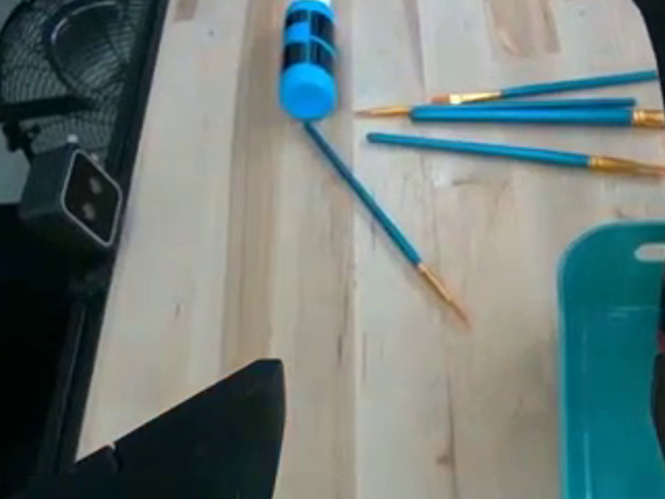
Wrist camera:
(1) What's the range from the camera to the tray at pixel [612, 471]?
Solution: 27.1 cm, roughly.
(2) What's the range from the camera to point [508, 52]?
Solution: 41.8 cm, roughly.
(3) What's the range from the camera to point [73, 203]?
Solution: 37.4 cm, roughly.
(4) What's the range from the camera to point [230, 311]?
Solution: 36.7 cm, roughly.
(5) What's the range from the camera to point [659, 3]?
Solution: 19.5 cm, roughly.
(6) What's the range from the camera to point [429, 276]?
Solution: 34.4 cm, roughly.
